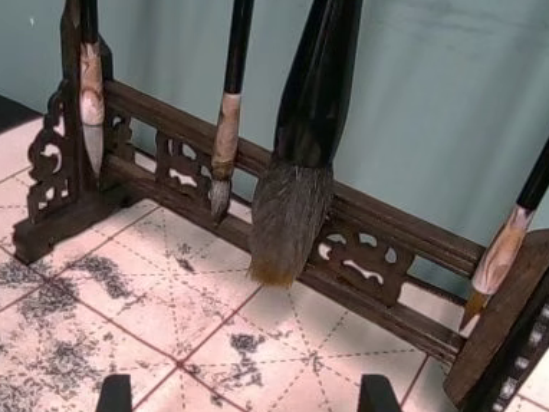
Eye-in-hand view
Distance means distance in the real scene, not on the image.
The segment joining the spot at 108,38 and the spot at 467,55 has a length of 25.0cm.
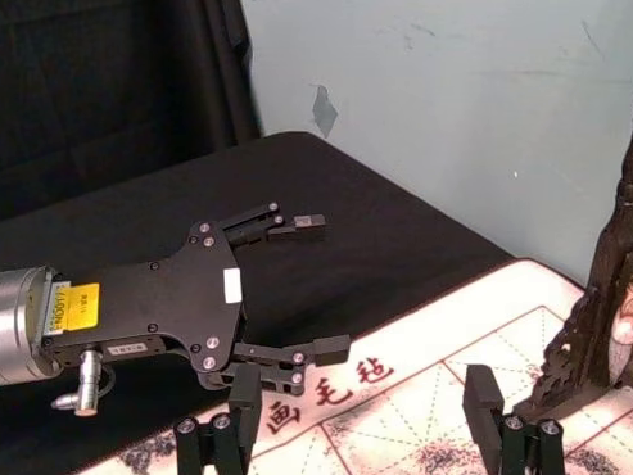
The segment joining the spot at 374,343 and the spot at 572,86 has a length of 23.8cm.
